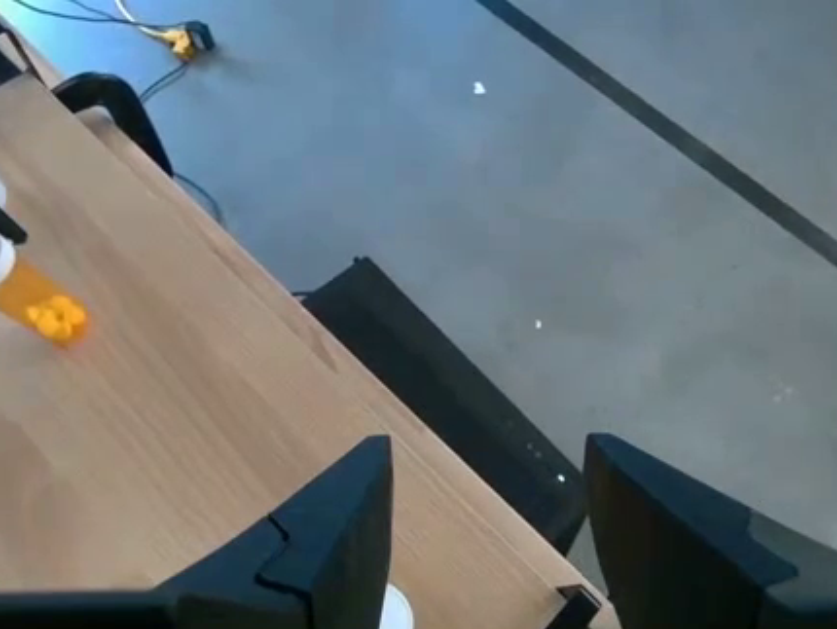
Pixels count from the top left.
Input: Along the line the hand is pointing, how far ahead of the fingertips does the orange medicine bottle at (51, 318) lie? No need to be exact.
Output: Looks like 17 cm.
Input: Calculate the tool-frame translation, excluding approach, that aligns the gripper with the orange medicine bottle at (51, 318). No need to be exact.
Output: The gripper should go 18 cm to the left and 3 cm down.
